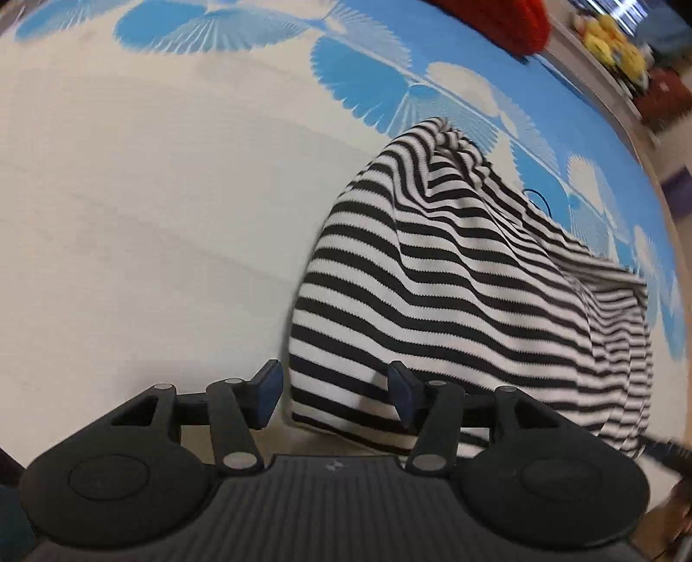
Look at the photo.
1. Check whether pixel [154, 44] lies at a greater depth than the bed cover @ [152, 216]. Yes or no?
Yes
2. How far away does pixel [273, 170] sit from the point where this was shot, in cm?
24.7cm
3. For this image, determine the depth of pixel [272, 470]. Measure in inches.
2.3in
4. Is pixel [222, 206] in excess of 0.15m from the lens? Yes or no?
Yes
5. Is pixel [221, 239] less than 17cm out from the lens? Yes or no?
No
